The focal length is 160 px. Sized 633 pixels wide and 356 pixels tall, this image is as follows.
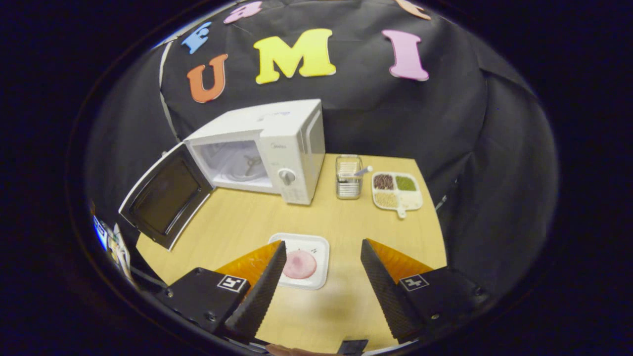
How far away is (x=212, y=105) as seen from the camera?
569 millimetres

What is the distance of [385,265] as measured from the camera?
0.092m

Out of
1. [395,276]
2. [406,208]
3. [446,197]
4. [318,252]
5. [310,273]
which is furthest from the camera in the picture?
[446,197]

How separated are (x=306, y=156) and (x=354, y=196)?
7.33 inches

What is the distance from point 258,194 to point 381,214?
0.391 m

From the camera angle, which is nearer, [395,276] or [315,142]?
[395,276]

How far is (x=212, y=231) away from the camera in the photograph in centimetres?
39.3

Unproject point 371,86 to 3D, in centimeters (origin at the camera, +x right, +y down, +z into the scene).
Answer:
(20.2, -39.5, 46.1)

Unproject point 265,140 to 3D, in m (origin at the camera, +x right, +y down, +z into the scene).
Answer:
(-0.104, -0.095, 0.302)

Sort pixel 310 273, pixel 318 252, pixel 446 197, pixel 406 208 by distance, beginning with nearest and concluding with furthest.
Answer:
1. pixel 310 273
2. pixel 318 252
3. pixel 406 208
4. pixel 446 197

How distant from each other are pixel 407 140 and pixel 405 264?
672 mm

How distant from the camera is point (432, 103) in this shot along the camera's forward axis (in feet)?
1.455

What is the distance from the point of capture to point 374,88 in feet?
1.519

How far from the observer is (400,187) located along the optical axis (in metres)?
0.437

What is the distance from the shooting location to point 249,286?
0.224ft

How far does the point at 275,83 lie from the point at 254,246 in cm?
64.6

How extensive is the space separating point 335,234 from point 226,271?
32.2 centimetres

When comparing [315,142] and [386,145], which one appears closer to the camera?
[315,142]

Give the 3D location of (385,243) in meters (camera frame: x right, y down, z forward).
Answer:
(0.167, 0.169, 0.332)

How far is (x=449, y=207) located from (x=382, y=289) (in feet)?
3.219

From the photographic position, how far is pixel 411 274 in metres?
0.073

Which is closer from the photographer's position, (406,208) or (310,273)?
(310,273)

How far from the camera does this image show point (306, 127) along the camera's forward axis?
352 mm
